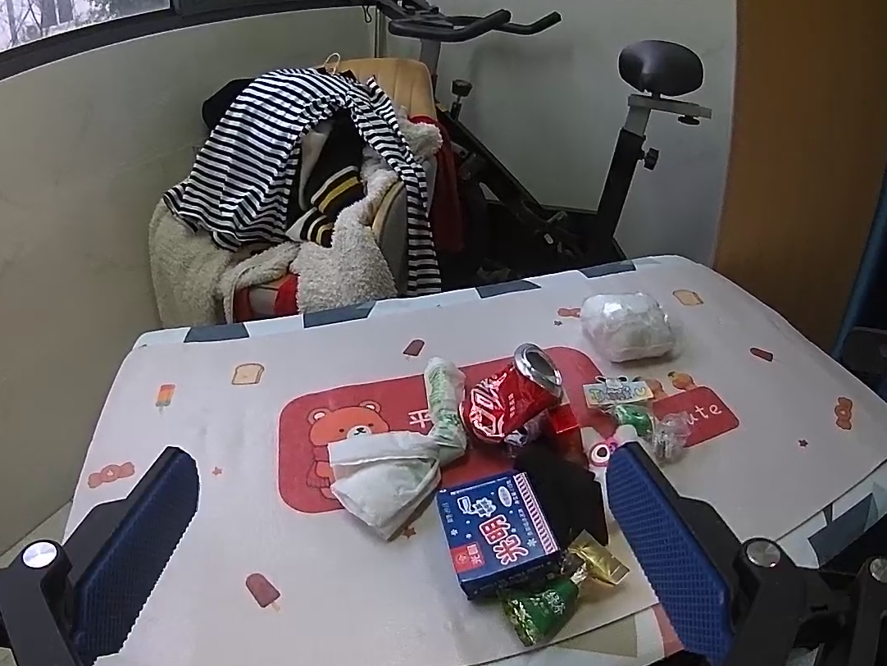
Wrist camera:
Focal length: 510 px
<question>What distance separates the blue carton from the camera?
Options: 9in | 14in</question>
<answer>14in</answer>
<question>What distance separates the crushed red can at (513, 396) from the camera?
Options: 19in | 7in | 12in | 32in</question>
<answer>19in</answer>
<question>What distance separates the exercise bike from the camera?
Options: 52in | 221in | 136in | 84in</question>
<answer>52in</answer>
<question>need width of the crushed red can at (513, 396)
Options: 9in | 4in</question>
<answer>4in</answer>
